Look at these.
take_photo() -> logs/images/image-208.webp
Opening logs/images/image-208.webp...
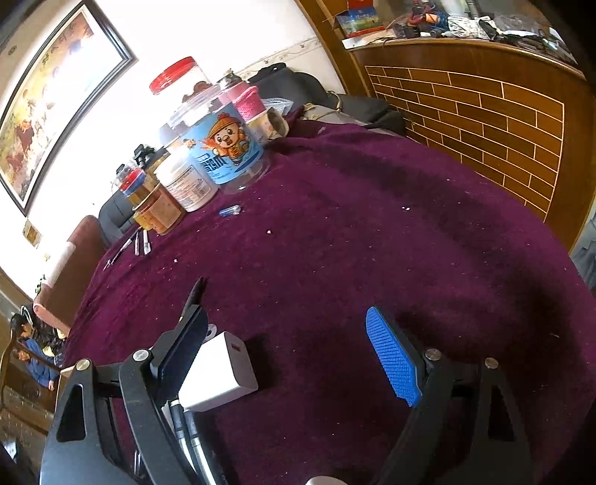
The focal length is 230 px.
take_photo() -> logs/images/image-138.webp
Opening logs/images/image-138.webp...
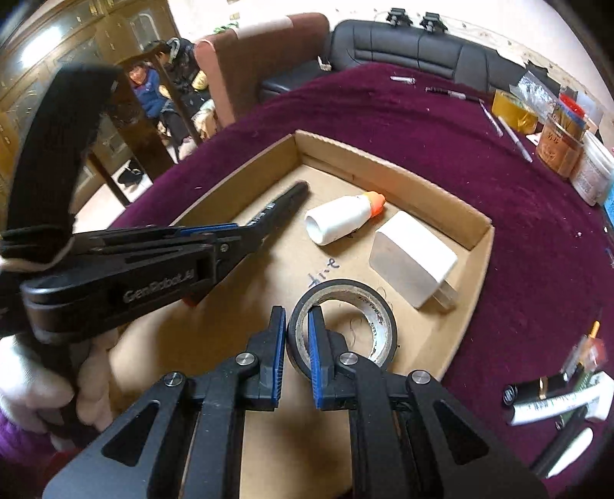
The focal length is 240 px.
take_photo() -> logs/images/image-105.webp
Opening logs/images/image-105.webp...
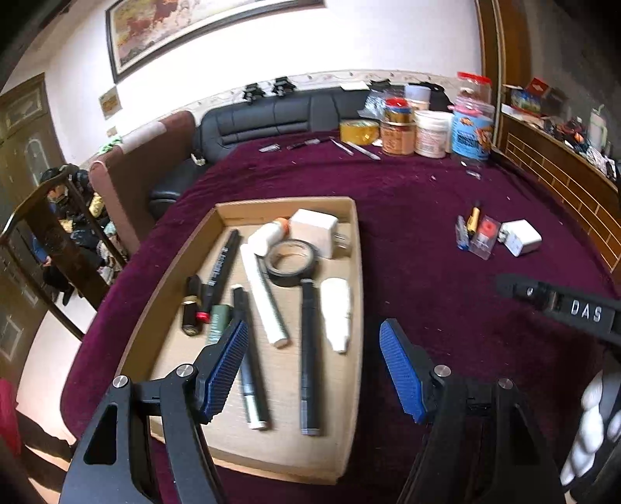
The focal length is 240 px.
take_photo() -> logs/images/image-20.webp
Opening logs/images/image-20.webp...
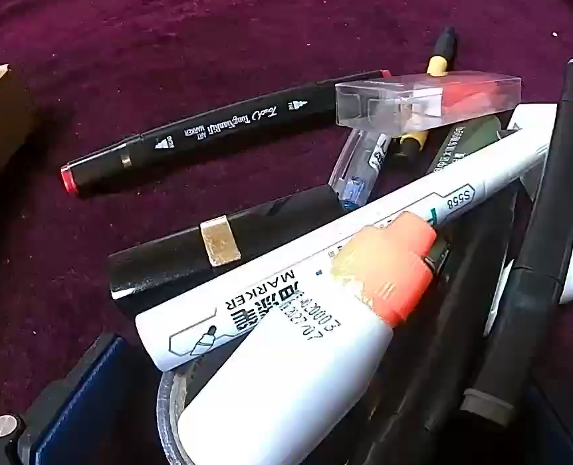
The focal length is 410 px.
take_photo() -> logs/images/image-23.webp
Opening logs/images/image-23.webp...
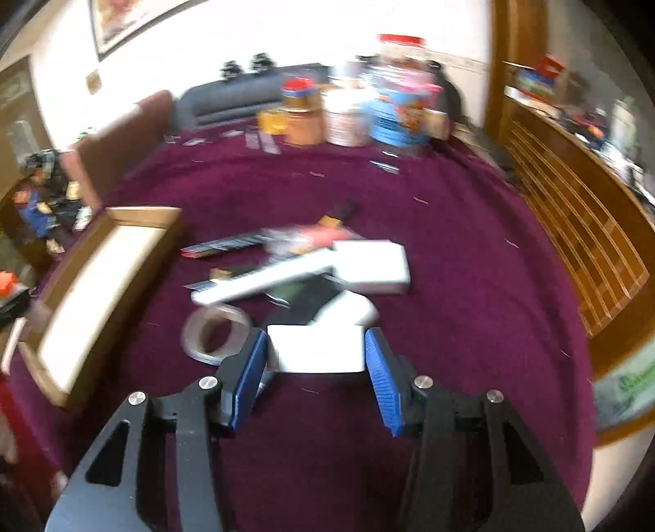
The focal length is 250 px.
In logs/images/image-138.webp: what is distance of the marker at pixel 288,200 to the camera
Somewhere near 7.8 inches.
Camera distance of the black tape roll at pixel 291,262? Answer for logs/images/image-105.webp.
It's roughly 10.7 inches from the lens.
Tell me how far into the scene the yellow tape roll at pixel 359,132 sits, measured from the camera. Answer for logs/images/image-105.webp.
It's roughly 21.5 inches from the lens.
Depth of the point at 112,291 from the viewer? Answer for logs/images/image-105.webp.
Looks like 10.5 inches.
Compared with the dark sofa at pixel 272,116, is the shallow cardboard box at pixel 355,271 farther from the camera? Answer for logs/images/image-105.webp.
No.
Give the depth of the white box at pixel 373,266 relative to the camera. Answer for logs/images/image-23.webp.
Looks like 8.5 inches.
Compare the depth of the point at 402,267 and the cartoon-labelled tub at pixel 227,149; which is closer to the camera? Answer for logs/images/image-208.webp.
the point at 402,267
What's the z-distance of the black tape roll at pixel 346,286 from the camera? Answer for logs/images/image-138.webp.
Its depth is about 5.0 inches.
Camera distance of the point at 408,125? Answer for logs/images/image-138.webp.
It's about 10.3 inches away.
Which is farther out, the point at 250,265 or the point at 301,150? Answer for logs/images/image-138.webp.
The point at 301,150 is further away.
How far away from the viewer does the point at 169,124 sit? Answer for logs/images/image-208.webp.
10.9 inches from the camera.
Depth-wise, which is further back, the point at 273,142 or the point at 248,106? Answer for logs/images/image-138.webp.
The point at 248,106 lies farther out.
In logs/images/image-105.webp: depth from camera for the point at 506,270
The point at 506,270 sits about 8.8 inches away.
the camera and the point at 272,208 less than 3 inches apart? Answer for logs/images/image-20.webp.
No.
